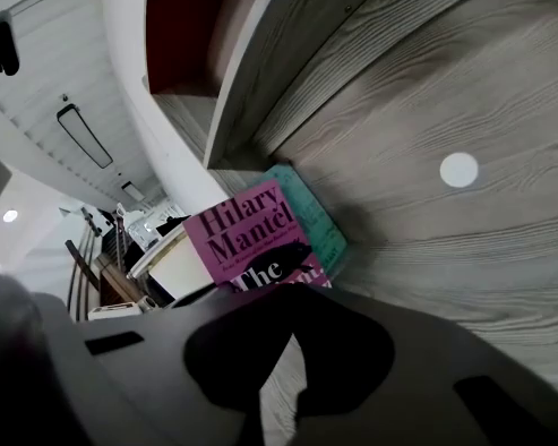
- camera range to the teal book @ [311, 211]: 35.6cm.
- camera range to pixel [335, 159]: 26.1cm.
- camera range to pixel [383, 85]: 13.7cm.
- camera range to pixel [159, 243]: 57.4cm.
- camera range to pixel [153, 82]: 23.1cm.
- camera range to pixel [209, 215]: 24.9cm.
